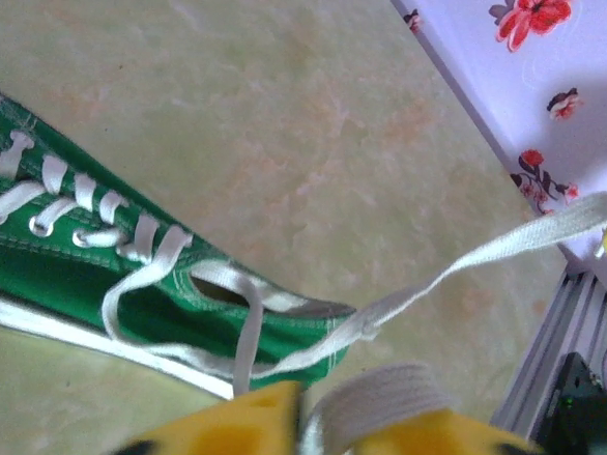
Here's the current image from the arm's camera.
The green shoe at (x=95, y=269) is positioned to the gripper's left.
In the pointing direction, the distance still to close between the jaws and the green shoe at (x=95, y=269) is 8.3 cm.
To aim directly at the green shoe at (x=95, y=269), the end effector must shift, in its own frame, down.
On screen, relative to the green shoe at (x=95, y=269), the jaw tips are lower.
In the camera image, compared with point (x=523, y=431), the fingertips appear higher.
